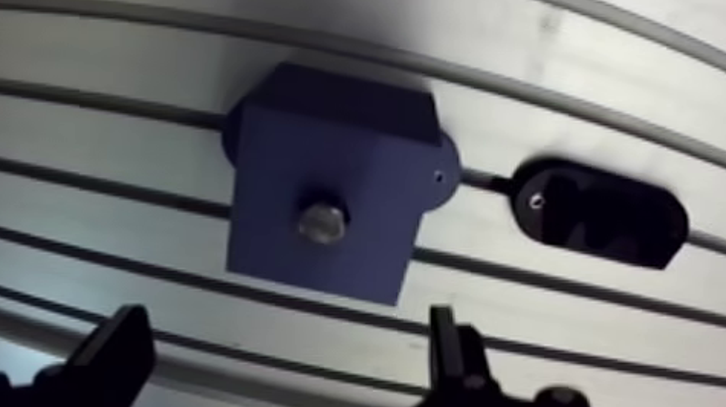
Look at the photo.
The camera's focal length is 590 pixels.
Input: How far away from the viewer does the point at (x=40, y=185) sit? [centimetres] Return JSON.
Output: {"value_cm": 31.1}
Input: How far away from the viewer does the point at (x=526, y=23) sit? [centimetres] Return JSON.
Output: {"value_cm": 25.6}
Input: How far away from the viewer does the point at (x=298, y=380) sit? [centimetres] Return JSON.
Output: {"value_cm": 36.5}
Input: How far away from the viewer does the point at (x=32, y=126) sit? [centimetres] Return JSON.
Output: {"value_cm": 29.4}
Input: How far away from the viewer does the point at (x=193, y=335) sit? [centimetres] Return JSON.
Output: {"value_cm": 35.3}
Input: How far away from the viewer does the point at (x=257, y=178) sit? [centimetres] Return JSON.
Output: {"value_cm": 22.4}
